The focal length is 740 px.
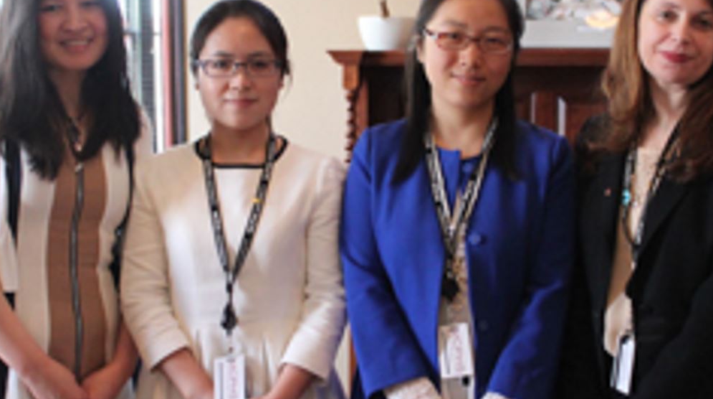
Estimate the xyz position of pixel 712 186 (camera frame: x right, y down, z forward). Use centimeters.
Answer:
(67, -3, 140)

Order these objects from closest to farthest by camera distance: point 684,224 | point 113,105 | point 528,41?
1. point 684,224
2. point 113,105
3. point 528,41

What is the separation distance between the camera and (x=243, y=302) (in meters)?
1.58

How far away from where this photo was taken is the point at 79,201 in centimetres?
158

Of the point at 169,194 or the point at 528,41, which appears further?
the point at 528,41

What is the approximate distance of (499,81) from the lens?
153cm

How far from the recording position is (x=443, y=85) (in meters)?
1.52

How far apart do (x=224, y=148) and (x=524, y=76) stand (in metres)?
1.62

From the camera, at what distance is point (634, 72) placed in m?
1.53

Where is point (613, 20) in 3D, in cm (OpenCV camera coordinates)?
(116, -81, 332)

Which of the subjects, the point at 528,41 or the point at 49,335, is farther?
the point at 528,41

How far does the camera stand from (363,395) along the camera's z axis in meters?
1.62

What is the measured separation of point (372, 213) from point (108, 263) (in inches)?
23.8

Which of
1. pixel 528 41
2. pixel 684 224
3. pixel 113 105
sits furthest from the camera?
pixel 528 41

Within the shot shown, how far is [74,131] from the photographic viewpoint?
163 centimetres

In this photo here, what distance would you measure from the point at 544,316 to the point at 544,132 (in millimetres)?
399

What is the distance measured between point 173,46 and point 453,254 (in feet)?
8.32

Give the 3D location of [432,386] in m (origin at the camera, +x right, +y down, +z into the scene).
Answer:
(0.15, 0.37, 1.47)

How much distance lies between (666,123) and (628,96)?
95 mm

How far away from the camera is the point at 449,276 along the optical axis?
1.51m

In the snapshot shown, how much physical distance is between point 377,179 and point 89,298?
0.67m

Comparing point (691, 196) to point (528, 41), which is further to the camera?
point (528, 41)

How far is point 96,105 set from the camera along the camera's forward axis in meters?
1.68
